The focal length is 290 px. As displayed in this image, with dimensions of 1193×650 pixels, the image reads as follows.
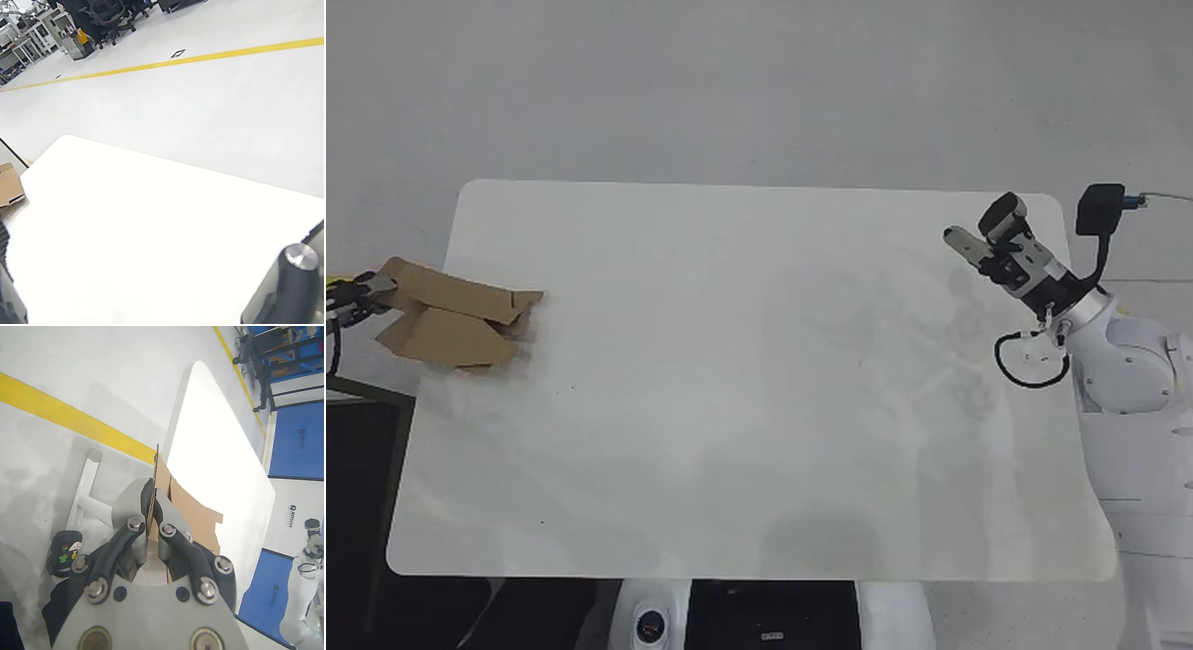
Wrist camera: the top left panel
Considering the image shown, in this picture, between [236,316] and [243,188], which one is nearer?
[236,316]

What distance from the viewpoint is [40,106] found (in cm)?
361.6

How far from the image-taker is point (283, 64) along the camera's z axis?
1.75 m

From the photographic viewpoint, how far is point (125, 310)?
13.52 inches

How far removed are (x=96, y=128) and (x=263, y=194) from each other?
2.14 m

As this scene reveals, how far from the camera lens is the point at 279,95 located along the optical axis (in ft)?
5.08

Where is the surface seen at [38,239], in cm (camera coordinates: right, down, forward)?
(-23.3, 14.4, 53.9)

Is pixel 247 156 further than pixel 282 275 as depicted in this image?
Yes

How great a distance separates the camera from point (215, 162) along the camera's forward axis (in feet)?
4.67

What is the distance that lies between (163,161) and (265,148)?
93.7cm

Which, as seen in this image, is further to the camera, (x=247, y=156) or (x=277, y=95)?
(x=277, y=95)

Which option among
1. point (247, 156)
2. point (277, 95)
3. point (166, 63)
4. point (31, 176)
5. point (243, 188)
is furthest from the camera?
point (166, 63)

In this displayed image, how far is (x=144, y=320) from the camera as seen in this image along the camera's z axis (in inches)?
12.69

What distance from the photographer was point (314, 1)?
7.062 ft

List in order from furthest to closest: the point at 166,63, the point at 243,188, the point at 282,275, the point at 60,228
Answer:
the point at 166,63 → the point at 60,228 → the point at 243,188 → the point at 282,275

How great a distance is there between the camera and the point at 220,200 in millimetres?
389

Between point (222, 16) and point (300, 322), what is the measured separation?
10.609 feet

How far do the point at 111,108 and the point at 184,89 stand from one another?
71.8 centimetres

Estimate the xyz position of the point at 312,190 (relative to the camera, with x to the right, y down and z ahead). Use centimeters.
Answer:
(54.4, 9.7, 104.7)

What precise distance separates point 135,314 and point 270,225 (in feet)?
0.61

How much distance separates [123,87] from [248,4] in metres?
1.43

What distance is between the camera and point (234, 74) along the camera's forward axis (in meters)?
1.95

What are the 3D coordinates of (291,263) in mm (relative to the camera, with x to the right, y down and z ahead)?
(32, 25, 72)
